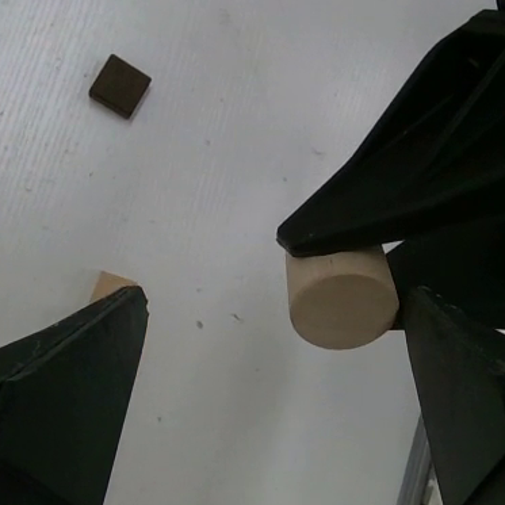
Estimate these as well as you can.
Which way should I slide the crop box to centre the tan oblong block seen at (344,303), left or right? right
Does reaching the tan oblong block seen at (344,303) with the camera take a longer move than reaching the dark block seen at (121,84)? no
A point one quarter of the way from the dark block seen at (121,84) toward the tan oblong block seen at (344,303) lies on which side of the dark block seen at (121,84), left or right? right
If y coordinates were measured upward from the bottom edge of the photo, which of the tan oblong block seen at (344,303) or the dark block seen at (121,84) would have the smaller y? the tan oblong block
